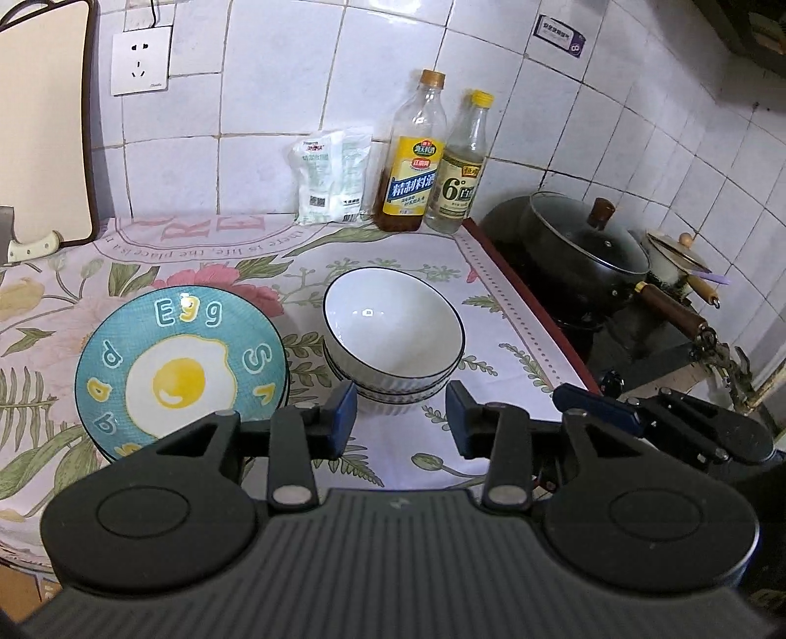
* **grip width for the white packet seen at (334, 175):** 10.4 cm
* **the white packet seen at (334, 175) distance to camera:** 50.1 cm
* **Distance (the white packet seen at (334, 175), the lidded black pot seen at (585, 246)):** 38.4 cm
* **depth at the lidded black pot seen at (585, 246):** 49.9 cm
